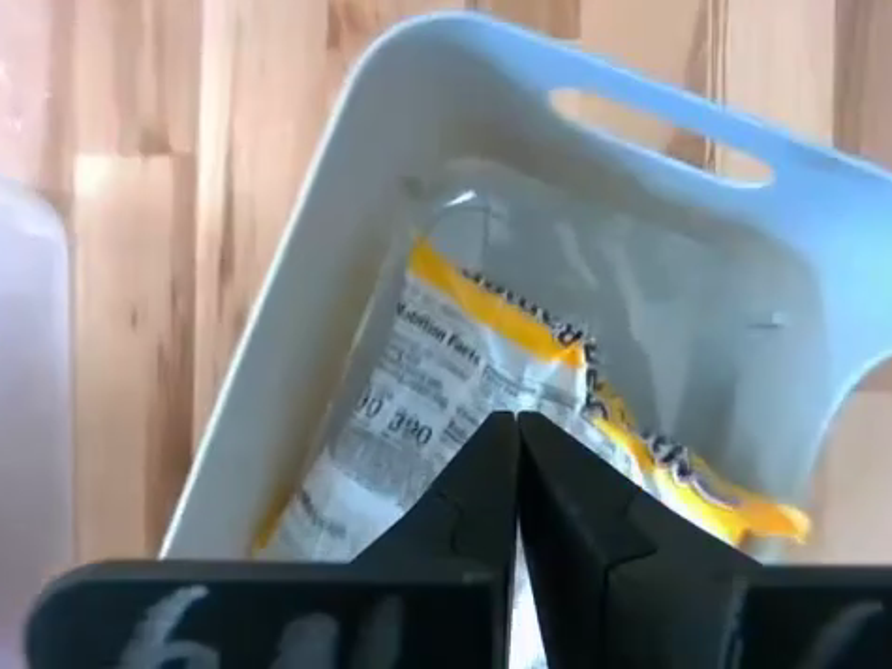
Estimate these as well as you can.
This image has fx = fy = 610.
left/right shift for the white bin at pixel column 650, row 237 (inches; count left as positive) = -2.0
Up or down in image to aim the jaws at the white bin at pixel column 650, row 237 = up
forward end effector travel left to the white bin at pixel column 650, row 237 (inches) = 4.2
